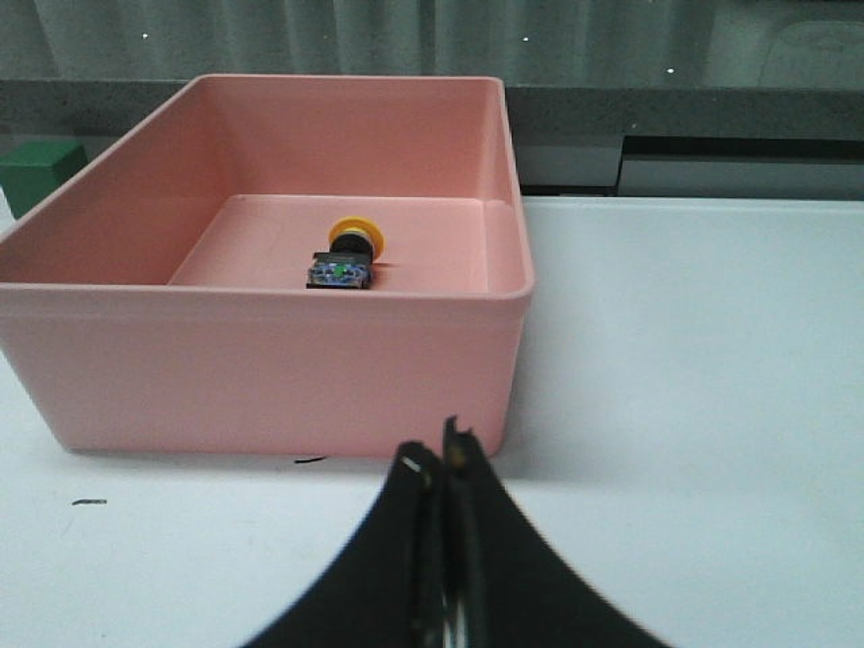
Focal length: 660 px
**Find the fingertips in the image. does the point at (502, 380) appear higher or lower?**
Higher.

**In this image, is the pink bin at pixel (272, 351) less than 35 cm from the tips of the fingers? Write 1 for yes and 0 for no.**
1

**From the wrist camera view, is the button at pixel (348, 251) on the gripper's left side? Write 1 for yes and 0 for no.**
1

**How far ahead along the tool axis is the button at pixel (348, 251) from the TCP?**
32.2 cm.

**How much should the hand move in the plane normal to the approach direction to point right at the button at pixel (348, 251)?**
Left: 5.7 cm, down: 4.7 cm.

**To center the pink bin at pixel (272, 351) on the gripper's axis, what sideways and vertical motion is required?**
Left: 7.0 cm, down: 4.5 cm.

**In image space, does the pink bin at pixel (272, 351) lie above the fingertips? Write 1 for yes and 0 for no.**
1.

